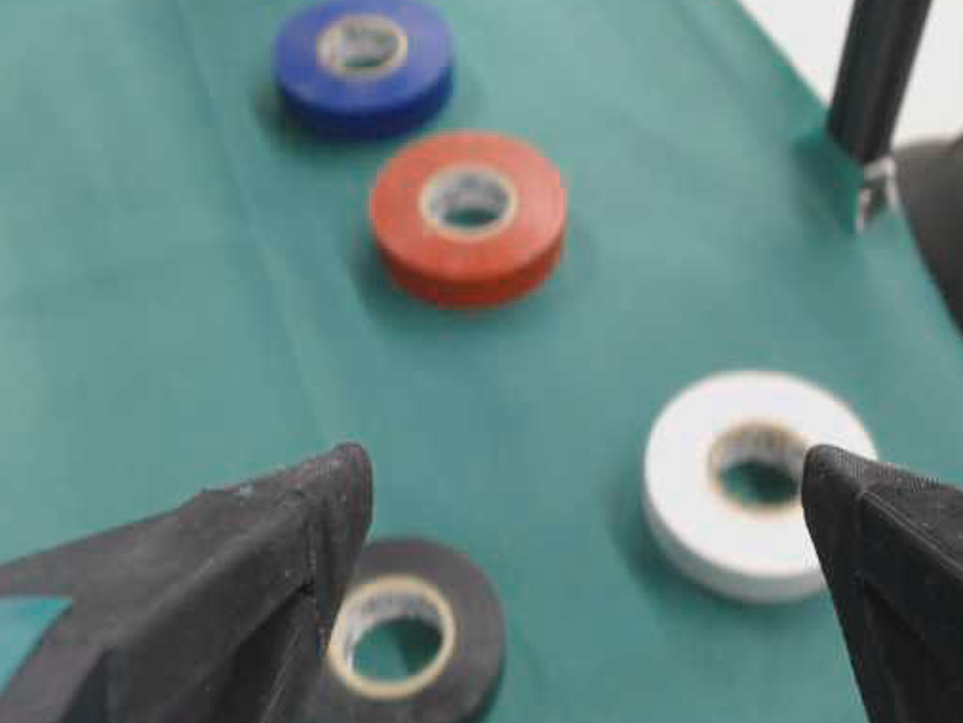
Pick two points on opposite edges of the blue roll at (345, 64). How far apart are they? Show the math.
True size ≈ 7.5 cm
Edge pixels: (275, 64), (452, 64)
Size in the image = 452 − 275 = 177 px
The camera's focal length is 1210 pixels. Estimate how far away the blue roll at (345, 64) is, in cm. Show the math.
Depth = focal length × true size ÷ size in the image = 1210 × 7.5 ÷ 177 = 51.3 cm
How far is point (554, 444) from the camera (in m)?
0.427
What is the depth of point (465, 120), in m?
0.521
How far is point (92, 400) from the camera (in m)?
0.434
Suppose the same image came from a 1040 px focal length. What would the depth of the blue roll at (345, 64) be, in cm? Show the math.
Depth = focal length × true size ÷ size in the image = 1040 × 7.5 ÷ 177 = 44.1 cm
